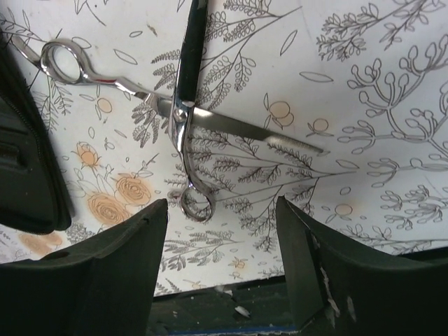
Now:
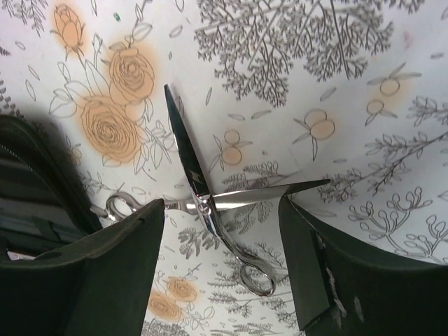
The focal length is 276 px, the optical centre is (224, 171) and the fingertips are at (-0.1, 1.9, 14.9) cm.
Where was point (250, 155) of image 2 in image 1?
out of view
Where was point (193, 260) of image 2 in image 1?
[149, 149]
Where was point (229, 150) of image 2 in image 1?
out of view
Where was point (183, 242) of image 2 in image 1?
[137, 123]
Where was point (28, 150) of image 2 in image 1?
out of view
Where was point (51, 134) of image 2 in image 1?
out of view
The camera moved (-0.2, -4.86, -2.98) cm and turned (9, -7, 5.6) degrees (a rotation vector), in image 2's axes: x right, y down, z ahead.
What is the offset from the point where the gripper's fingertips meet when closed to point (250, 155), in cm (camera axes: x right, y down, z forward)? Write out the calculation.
Match in image 1: out of view, so can't triangulate
Depth ≈ 14.3 cm
Right of the camera = (x - centre x) · depth / focal length = (250 - 224) · 14.3 / 276 = 1.3 cm
Down from the camera = (y - centre y) · depth / focal length = (155 - 171) · 14.3 / 276 = -0.8 cm
From the fingertips = (right, down, depth) - fingertips = (1.3, -0.8, 14.3) - (-0.1, 1.9, 14.9) = (1.4, -2.7, -0.6) cm
Would the fingertips close on that exact spot? no
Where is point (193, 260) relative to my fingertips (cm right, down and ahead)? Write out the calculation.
Match in image 1: (149, 149)
Lens distortion: small
Without the rotation = (149, 149) rotated by (-9, 7, -5.6) degrees = (184, 198)
Disparity in y = 198 - 260 = -62 px
Pixels from centre = 198 - 171 = 27 px
Depth = (focal length · move down - pixels from centre · move ahead) / disparity = (276 · (-4.86) - 27 · (-2.98)) / (-62) = (-1341.36 - (-80.46)) / (-62) = -1260.9 / (-62) = 20.3 cm
Right of the camera = (x - centre x) · depth / focal length = (193 - 224) · 20.3 / 276 = -2.3 cm
Down from the camera = (y - centre y) · depth / focal length = (260 - 171) · 20.3 / 276 = 6.5 cm
From the fingertips = (right, down, depth) - fingertips = (-2.3, 6.5, 20.3) - (-0.1, 1.9, 14.9) = (-2.2, 4.6, 5.4) cm
Would the fingertips close on that exact spot? no
